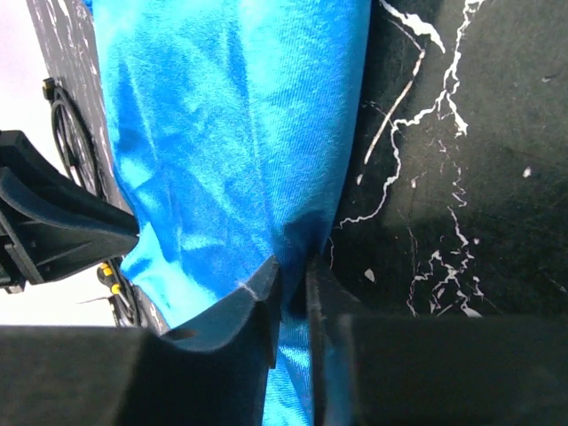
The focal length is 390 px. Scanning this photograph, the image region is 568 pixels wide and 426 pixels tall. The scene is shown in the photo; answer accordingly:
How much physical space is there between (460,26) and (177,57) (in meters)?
0.131

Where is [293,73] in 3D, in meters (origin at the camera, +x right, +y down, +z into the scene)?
(0.003, -0.039, 0.107)

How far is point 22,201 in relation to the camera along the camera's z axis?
0.267m

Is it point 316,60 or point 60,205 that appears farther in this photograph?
point 60,205

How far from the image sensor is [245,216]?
0.182 m

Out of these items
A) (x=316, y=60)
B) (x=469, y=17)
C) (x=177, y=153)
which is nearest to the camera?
(x=469, y=17)

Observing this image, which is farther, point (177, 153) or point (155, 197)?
point (155, 197)

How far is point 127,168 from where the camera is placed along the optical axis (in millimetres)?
276

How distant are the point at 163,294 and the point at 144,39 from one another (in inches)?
7.17

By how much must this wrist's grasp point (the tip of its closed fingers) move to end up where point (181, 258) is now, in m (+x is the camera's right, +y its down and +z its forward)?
(-0.075, 0.013, 0.126)

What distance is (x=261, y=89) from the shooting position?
11.6 centimetres

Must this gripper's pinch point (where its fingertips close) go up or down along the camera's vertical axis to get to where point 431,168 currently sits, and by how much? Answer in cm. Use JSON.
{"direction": "up", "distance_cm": 3.1}

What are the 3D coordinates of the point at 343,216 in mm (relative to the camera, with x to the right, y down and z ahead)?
(20, 1, 132)

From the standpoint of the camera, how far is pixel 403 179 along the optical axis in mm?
105

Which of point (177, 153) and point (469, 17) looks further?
point (177, 153)

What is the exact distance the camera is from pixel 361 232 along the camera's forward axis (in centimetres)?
12.6

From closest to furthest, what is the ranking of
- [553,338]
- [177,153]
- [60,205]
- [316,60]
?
[553,338]
[316,60]
[177,153]
[60,205]

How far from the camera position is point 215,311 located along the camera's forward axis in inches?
3.53

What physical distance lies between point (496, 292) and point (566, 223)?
2.6cm

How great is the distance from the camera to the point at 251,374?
0.242 ft

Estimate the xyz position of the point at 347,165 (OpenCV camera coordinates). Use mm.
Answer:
(20, -15, 119)

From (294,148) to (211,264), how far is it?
136 millimetres

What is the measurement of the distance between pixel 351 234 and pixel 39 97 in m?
0.538

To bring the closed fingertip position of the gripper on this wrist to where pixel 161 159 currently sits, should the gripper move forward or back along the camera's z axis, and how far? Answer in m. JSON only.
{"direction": "forward", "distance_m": 0.086}

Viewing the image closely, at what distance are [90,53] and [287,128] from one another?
278mm

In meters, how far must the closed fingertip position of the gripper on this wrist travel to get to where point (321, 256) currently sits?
0.014

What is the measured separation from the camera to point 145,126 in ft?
0.760
